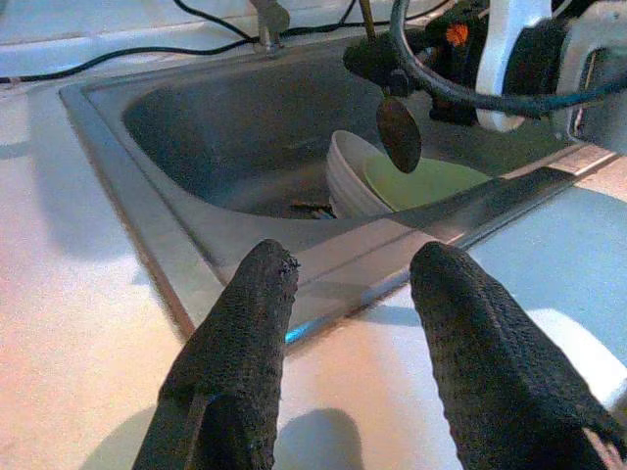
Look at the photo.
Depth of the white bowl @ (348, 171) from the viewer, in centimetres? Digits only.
42.6

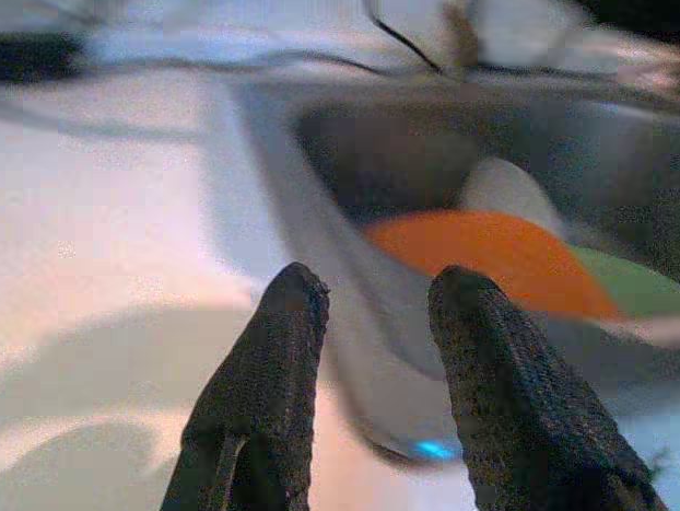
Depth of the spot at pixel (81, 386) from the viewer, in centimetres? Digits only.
14.5

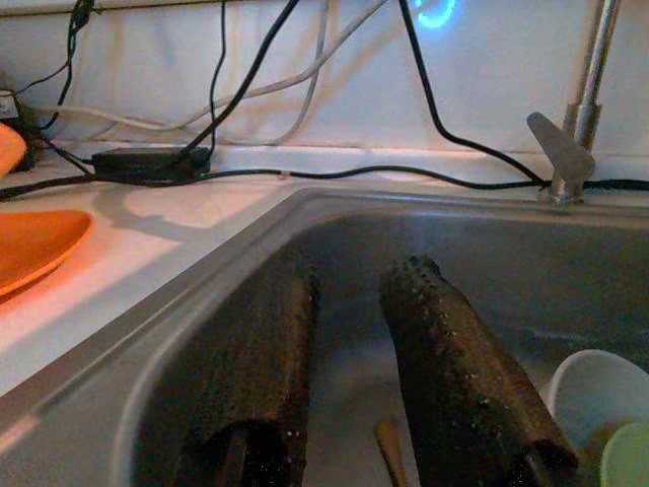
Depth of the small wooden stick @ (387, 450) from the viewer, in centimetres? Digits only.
35.0

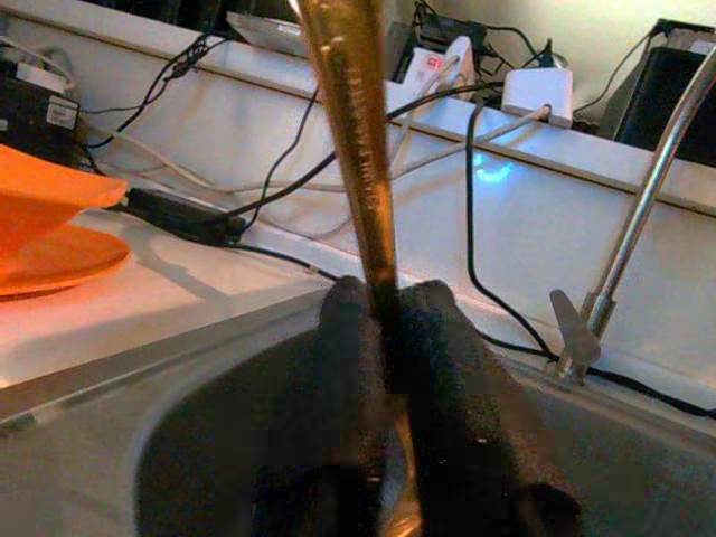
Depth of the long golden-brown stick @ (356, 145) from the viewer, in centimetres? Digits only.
6.6

